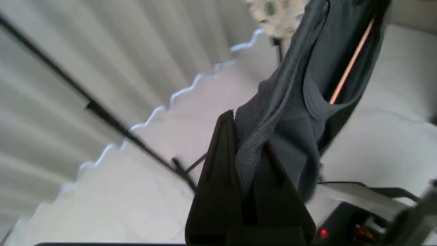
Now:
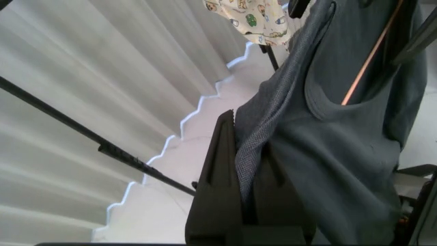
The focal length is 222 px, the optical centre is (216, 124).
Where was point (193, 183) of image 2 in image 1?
[173, 159]
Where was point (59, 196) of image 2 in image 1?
[32, 145]
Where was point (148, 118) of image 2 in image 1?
[140, 85]
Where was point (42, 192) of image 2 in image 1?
[15, 137]
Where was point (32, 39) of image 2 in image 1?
out of view
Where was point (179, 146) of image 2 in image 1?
[165, 119]
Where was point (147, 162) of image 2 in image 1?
[130, 128]
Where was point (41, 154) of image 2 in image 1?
[20, 98]
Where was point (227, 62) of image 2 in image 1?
[231, 45]
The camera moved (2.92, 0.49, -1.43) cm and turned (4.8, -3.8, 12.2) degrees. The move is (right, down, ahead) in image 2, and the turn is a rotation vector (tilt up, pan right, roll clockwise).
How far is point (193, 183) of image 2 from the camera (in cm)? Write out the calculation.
In image 1: (173, 159)
Lens distortion: small
With the camera's turn undone = (173, 159) rotated by (-4.8, 3.8, -12.2) degrees = (198, 185)
Parallax in x = 198 - 193 = 5 px, too small to triangulate
Estimated depth ≈ 128.9 cm
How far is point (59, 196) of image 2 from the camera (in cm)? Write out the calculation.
In image 1: (32, 145)
Lens distortion: small
With the camera's turn undone = (32, 145) rotated by (-4.8, 3.8, -12.2) degrees = (63, 198)
Parallax in x = 63 - 59 = 4 px, too small to triangulate
Estimated depth ≈ 125.7 cm
